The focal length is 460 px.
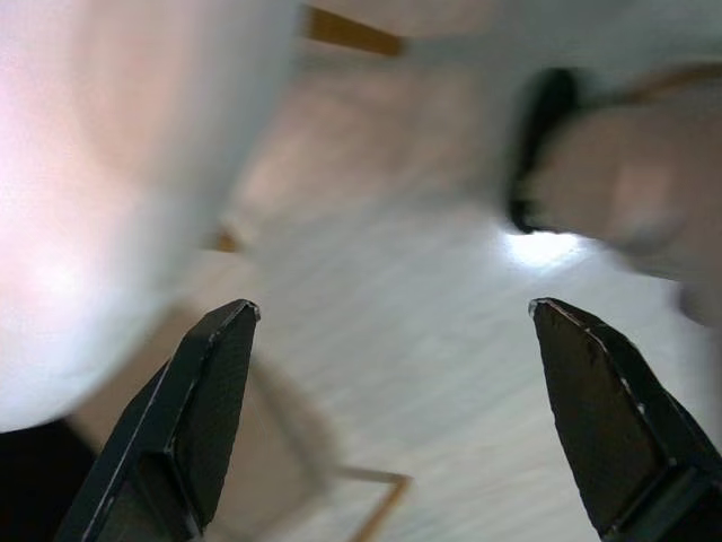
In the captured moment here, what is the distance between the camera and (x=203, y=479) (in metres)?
0.08

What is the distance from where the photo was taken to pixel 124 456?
6.4 cm

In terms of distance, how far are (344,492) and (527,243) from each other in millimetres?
584

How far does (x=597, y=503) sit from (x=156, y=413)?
7.6 cm

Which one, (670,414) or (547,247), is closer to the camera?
(670,414)

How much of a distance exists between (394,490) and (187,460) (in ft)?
2.86

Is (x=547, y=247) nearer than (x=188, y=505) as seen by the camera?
No

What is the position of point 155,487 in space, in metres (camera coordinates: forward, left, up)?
(0.066, 0.030, -0.031)

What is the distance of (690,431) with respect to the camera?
67 millimetres

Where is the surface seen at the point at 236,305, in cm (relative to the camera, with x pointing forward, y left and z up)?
(10.3, 2.9, -0.8)

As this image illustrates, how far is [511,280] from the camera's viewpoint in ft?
2.00

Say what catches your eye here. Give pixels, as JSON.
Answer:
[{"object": "floor", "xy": [429, 373]}]

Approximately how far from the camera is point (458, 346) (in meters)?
0.69

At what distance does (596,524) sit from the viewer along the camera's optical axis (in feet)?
0.26

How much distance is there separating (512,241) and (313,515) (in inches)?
26.11

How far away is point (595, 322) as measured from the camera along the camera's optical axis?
88 millimetres

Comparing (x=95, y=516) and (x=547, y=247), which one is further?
(x=547, y=247)

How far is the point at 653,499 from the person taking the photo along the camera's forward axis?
0.224 feet
